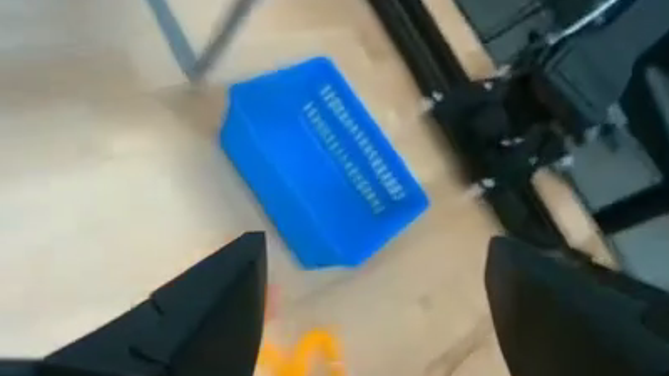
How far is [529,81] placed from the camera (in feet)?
1.723

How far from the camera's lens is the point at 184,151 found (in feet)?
1.419

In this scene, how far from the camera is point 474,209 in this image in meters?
0.658

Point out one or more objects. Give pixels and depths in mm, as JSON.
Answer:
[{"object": "blue tray", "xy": [321, 182], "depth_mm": 511}]

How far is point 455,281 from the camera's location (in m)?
0.580

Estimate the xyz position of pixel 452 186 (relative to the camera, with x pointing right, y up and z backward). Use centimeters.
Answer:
(13.9, 0.3, -64.7)

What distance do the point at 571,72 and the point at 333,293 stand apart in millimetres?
308

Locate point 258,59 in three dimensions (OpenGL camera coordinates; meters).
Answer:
(-0.076, 0.128, -0.531)

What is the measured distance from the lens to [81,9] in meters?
0.424

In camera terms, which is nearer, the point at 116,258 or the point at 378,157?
the point at 116,258

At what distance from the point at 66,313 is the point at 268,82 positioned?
0.796ft

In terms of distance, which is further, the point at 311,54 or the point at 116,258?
the point at 311,54

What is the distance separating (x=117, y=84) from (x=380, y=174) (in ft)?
0.806

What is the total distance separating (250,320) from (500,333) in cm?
4.6

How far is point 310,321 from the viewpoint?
0.442 meters

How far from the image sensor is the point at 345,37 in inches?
25.15

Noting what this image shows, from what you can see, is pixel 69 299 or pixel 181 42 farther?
pixel 181 42

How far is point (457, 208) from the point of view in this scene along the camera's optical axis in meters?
0.637
